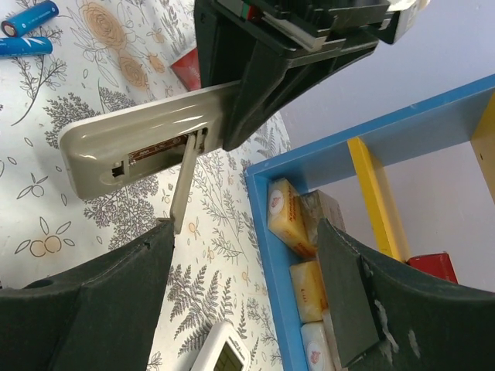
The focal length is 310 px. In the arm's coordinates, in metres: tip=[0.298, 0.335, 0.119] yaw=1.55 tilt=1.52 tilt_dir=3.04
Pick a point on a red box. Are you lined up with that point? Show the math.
Red box: pixel (435, 264)
Going straight down, the gripper lands at: (113, 268)
Gap right in the image ≈ 0.266 m
Gap up in the image ≈ 0.050 m
Image right, in the arm's axes = (cos(yaw), sin(yaw)) = (cos(1.55), sin(1.55)) = (0.021, 1.000)
Image up, in the arm's axes = (-sin(yaw), cos(yaw)) = (-1.000, 0.021)
Move = gap right × image right + gap up × image up = 0.266 × (0.021, 1.000) + 0.050 × (-1.000, 0.021) = (-0.044, 0.267) m
New position = tip + move = (0.298, 0.335) + (-0.044, 0.267) = (0.254, 0.602) m
Distance to move = √((-0.044)² + 0.267²) = 0.271 m
Lined up (within 0.02 m)? 0.271 ≥ 0.02, so no
